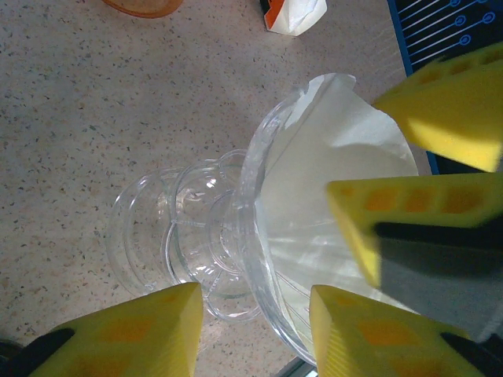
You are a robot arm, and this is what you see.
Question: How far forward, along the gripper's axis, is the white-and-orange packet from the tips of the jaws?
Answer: About 34 centimeters

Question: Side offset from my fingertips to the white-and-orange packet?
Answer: Right 4 centimeters

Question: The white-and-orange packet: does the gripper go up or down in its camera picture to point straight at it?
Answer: Up

